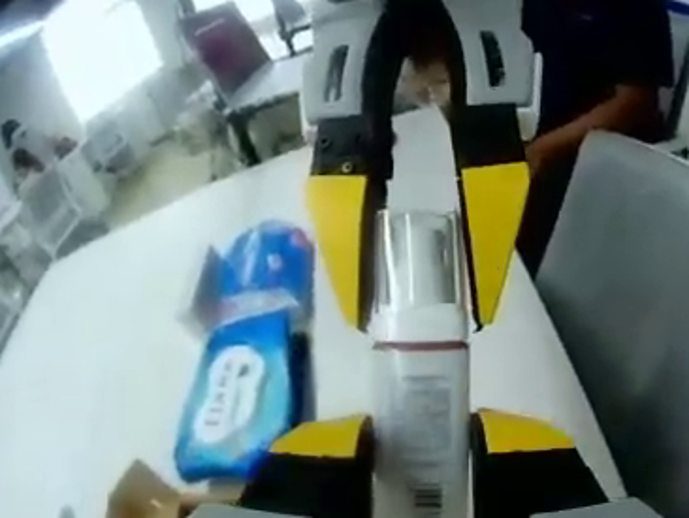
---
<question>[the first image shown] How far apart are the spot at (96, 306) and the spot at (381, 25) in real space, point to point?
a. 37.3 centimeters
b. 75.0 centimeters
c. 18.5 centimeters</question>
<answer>b.</answer>
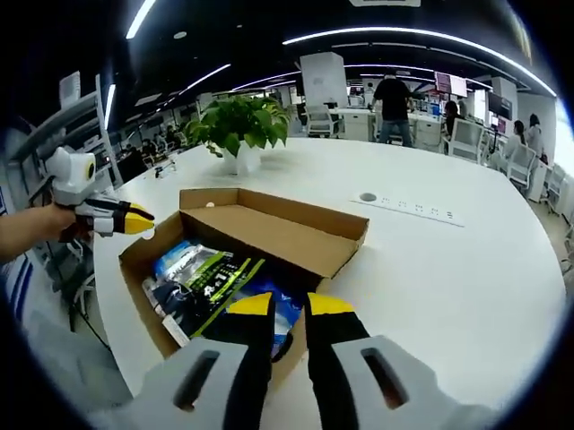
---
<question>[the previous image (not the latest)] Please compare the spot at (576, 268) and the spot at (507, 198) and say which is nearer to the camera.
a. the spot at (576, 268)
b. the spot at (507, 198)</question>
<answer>b.</answer>
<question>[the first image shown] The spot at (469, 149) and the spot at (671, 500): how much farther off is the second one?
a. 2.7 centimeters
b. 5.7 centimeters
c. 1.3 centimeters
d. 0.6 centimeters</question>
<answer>b.</answer>
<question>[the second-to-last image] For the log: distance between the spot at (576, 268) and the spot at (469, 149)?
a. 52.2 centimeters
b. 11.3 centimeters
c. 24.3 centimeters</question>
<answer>c.</answer>
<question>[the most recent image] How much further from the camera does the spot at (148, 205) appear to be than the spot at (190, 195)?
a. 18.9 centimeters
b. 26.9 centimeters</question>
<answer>b.</answer>
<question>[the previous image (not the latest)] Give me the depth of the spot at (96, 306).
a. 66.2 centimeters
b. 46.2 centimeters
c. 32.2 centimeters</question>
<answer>a.</answer>
